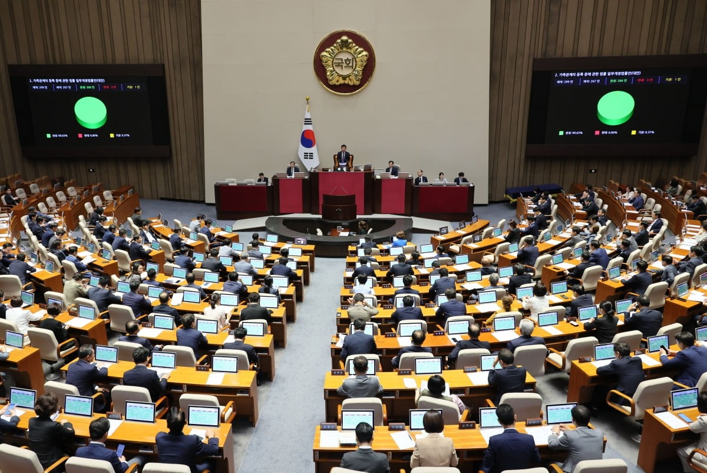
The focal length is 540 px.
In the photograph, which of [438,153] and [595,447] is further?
[438,153]

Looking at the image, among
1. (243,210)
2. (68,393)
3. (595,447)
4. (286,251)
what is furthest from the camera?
(243,210)

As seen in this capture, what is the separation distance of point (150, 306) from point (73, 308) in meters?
1.14

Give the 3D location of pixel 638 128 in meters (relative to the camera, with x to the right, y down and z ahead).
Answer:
(9.74, -3.67, 18.42)

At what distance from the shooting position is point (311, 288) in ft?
39.3

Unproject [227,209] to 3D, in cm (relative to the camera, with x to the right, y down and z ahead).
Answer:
(-420, -89, 1795)

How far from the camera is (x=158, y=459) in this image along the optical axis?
17.8 feet

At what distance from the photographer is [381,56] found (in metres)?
18.3

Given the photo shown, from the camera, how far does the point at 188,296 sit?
9.23 metres

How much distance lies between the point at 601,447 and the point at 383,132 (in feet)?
49.6

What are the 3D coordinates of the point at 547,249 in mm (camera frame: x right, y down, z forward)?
(4507, 308, 12531)

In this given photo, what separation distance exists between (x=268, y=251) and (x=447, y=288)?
16.1 feet

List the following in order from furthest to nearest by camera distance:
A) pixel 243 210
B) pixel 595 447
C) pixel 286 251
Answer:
pixel 243 210 > pixel 286 251 > pixel 595 447

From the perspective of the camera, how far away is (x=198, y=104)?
19.8 meters

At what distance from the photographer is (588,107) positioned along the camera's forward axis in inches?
723

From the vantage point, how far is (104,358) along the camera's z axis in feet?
22.9

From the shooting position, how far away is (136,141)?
65.2 feet

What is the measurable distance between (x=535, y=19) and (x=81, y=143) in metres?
16.8

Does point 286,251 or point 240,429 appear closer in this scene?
point 240,429

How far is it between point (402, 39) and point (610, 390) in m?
14.4

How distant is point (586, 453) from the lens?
197 inches

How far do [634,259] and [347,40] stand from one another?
1167 cm

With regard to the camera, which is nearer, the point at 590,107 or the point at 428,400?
the point at 428,400
